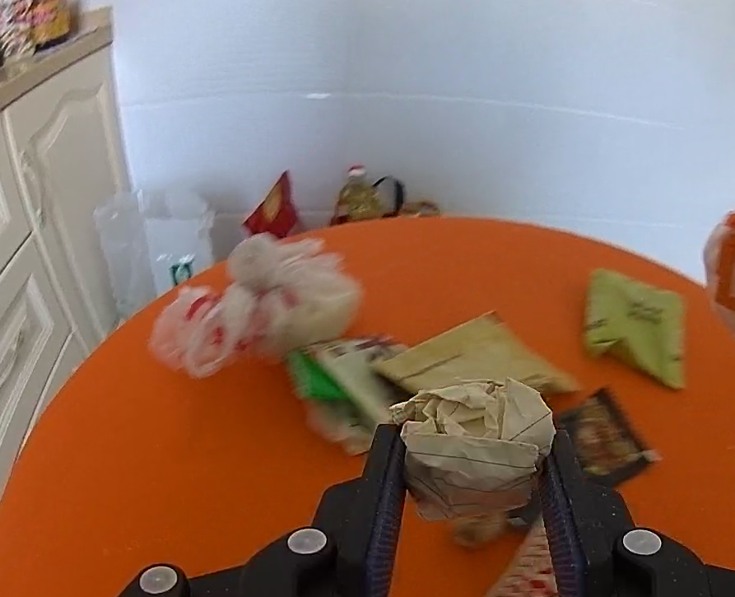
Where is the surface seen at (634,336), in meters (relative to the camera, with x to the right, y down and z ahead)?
(0.177, 0.026, 0.314)

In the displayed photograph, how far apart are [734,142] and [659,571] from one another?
1.381 m

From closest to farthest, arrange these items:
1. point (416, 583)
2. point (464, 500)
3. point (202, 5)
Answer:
point (464, 500) → point (416, 583) → point (202, 5)

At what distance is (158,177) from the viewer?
43.53 inches

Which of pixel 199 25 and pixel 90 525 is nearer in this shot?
pixel 90 525

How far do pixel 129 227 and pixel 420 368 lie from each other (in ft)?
2.712

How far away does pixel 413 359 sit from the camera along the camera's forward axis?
29.3 centimetres

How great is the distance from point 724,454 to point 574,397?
0.104 meters

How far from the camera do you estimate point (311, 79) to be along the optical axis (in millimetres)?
982

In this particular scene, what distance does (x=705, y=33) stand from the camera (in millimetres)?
866

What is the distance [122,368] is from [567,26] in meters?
1.008

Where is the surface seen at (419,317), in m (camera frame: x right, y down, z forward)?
(0.034, 0.012, 0.340)

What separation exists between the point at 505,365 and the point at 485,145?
87.8 centimetres

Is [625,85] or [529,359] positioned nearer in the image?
[529,359]

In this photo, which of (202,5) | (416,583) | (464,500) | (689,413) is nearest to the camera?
(464,500)

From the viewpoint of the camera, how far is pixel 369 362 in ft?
0.948

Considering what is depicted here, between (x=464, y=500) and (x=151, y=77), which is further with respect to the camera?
(x=151, y=77)

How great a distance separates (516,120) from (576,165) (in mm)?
190

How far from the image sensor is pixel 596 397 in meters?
0.283

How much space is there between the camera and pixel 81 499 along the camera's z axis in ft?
0.749

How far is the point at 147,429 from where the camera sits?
26.5cm

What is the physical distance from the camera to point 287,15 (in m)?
0.898

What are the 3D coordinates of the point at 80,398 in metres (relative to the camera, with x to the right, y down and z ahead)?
(-0.179, 0.059, 0.278)
